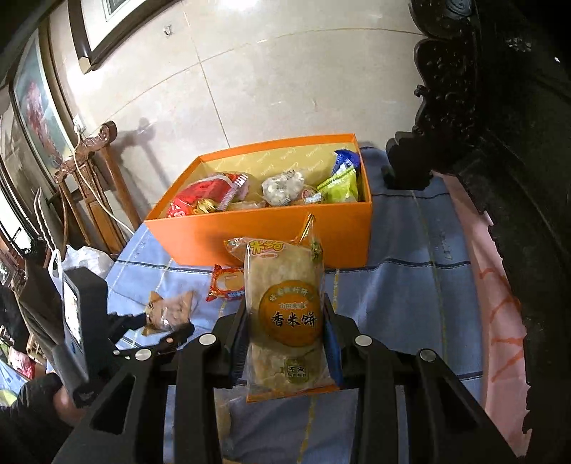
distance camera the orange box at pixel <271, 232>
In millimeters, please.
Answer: The camera is 265 mm from the orange box at pixel <271, 232>.
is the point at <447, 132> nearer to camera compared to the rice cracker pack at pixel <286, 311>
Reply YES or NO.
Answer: NO
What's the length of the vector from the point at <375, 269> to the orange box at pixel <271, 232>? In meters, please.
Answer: I get 0.152 m.
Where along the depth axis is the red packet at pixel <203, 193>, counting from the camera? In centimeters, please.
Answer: That's 29.2 cm.
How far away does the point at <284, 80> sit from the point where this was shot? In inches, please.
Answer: I'd say 14.3 in.
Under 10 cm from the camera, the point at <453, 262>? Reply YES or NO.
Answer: NO
